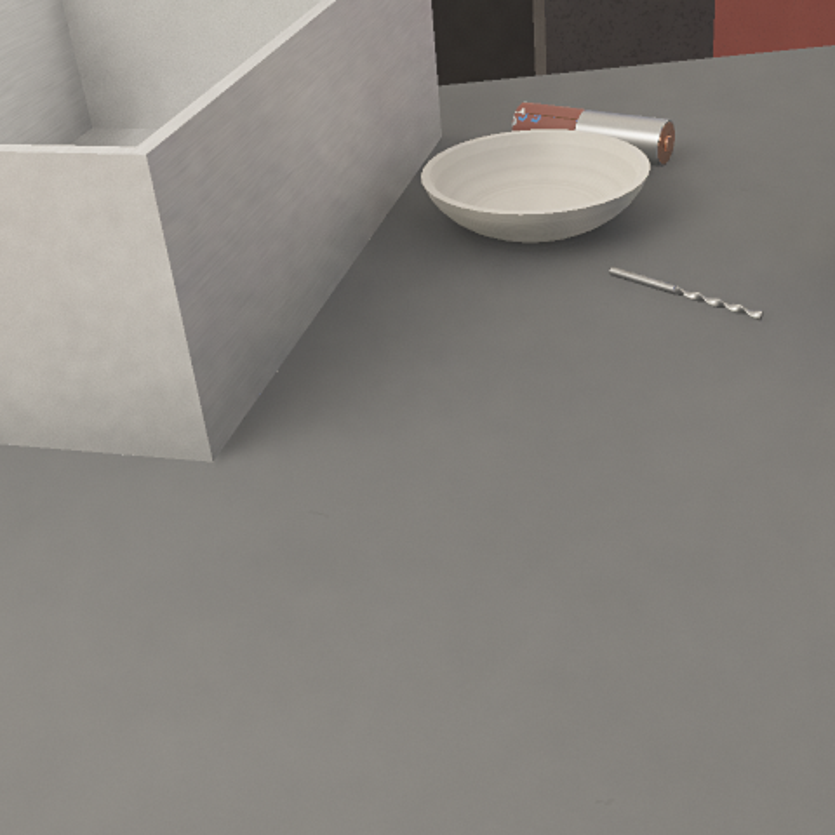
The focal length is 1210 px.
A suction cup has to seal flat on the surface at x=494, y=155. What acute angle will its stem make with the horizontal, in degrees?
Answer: 33
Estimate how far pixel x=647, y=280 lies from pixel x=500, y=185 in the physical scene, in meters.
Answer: 0.094
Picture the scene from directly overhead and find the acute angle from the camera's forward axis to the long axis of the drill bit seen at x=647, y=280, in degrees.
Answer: 43
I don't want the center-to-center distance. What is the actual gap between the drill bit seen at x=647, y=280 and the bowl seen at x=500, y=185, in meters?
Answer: 0.019
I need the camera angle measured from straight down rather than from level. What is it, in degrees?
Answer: 58
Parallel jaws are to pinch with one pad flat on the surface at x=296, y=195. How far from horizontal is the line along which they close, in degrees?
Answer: 0
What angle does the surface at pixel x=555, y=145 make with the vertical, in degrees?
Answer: 28
